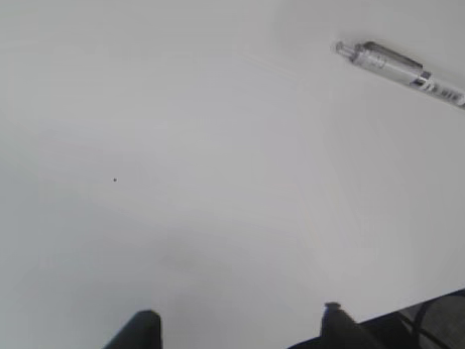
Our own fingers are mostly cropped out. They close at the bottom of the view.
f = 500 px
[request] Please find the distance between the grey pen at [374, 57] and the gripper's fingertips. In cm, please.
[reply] The fingertips are 23.6 centimeters from the grey pen at [374, 57].
